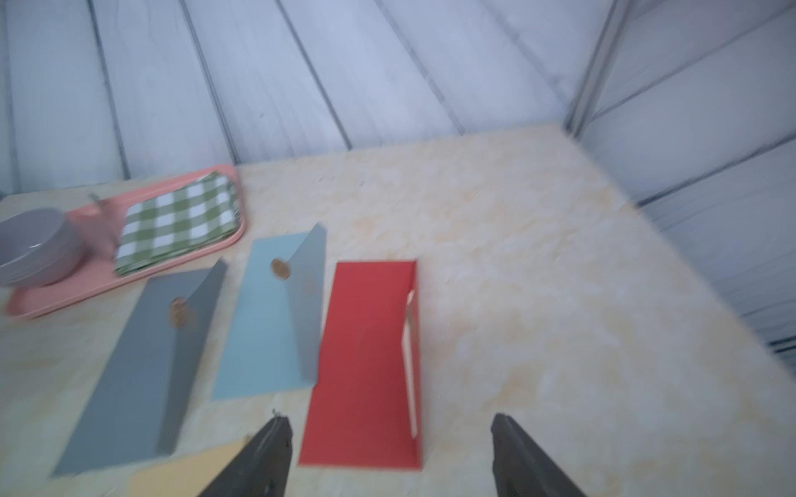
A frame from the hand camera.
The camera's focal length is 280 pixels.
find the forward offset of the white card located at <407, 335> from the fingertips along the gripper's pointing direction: About 15.8 cm along the axis.
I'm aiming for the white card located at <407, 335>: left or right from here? Looks like right.
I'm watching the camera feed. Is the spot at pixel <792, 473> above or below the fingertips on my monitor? The spot at pixel <792, 473> appears below the fingertips in the photo.
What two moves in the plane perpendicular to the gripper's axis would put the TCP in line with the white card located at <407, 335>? Shift 1.3 cm to the right and 9.7 cm down.
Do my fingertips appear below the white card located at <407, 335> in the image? Yes.
